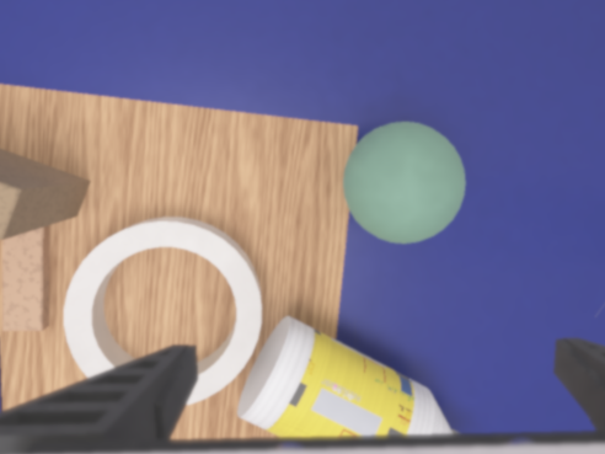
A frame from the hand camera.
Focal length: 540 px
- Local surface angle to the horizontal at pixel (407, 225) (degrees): 41
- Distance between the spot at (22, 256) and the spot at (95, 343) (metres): 0.06
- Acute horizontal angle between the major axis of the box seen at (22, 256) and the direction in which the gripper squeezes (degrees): 87
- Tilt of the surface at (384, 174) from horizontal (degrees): 35
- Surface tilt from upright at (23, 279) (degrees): 90
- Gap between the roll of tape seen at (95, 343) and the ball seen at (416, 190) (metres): 0.06
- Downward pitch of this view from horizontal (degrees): 82
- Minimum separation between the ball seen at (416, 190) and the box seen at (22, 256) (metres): 0.16
